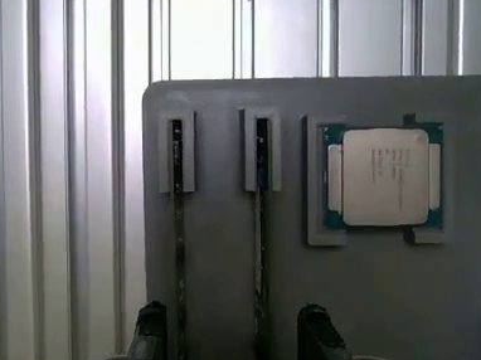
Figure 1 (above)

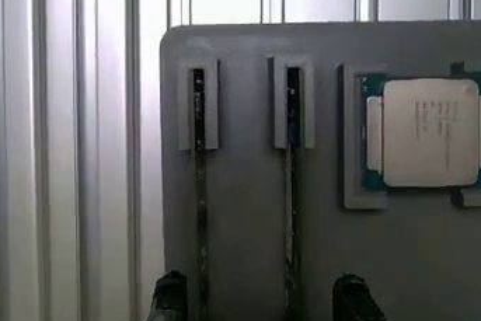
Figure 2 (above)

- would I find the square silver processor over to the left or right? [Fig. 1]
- right
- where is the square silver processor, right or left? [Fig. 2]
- right
